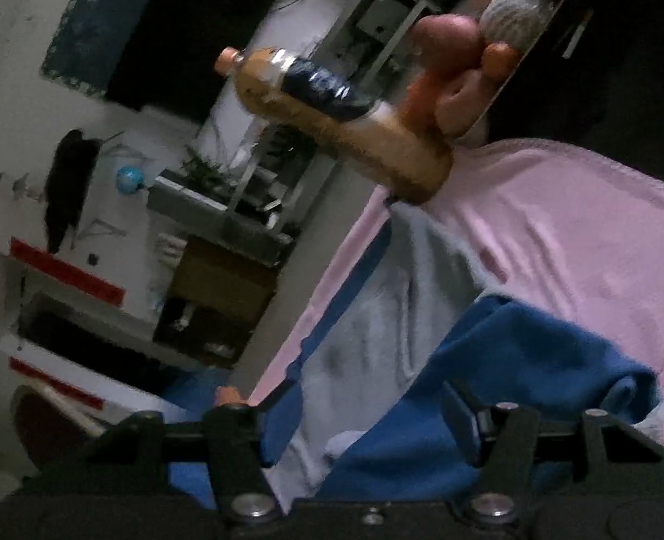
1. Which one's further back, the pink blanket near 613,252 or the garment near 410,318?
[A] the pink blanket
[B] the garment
[B] the garment
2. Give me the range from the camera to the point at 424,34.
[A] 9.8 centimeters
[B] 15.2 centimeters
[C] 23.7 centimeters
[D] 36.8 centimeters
[D] 36.8 centimeters
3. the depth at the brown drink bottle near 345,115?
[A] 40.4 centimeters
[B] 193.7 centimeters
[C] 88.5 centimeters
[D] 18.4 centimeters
[A] 40.4 centimeters
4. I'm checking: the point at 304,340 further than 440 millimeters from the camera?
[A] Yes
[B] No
[A] Yes
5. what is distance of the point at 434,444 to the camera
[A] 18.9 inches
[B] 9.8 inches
[B] 9.8 inches
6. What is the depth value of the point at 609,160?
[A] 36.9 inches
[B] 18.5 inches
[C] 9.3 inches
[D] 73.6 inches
[C] 9.3 inches
